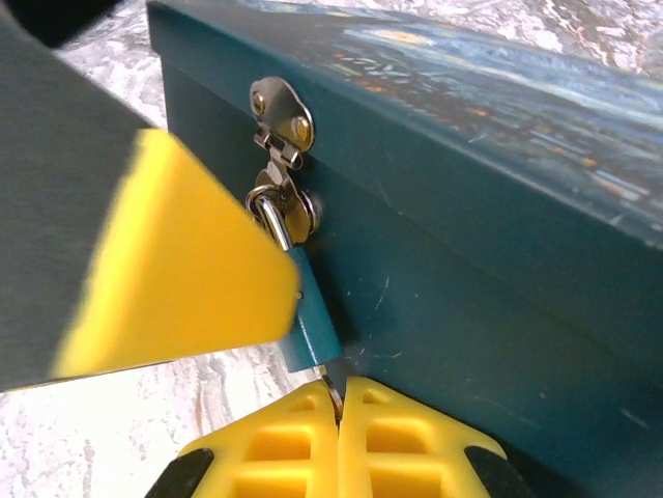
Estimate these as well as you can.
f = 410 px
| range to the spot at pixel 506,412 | 2.5 inches |
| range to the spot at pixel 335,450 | 2.5 inches |
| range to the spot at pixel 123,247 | 2.0 inches |
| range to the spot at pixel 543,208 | 1.8 inches |
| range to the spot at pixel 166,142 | 2.2 inches |
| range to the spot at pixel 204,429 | 7.0 inches |
